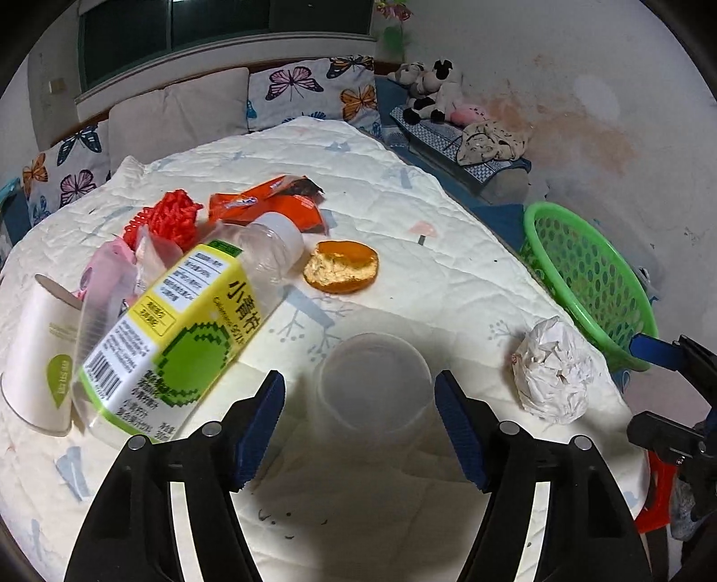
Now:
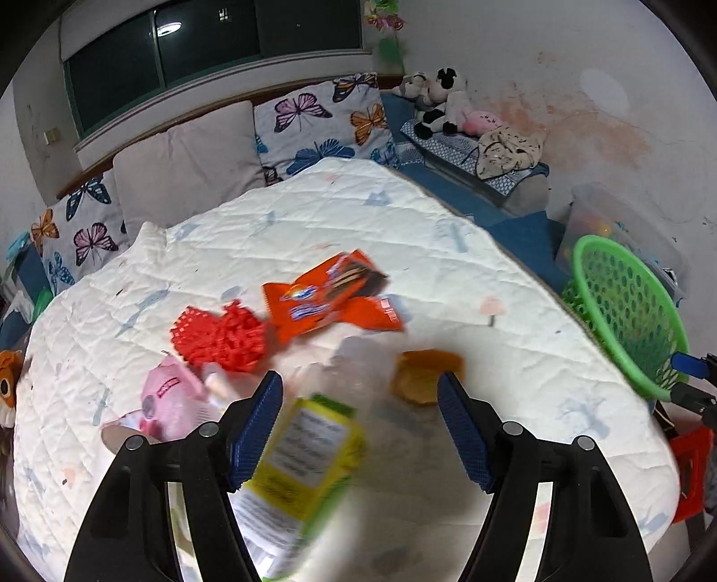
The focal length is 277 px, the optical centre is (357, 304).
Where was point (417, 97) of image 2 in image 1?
[411, 85]
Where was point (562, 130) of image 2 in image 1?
[549, 129]
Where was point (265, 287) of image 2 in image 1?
[212, 195]
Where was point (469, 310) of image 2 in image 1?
[399, 228]
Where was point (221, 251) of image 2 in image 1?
[187, 177]
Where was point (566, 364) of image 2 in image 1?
[502, 291]
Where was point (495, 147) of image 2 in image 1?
[478, 137]
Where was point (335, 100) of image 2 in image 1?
[329, 76]
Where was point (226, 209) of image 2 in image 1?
[202, 149]
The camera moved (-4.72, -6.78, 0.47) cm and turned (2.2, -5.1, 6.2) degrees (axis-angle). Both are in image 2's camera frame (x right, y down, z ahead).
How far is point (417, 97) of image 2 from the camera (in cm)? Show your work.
In image 1: (411, 85)
Lens distortion: too large to triangulate
Depth: about 99.8 cm
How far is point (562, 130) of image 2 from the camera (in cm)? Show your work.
In image 1: (549, 129)
Lens distortion: too large to triangulate
Depth: about 63.7 cm
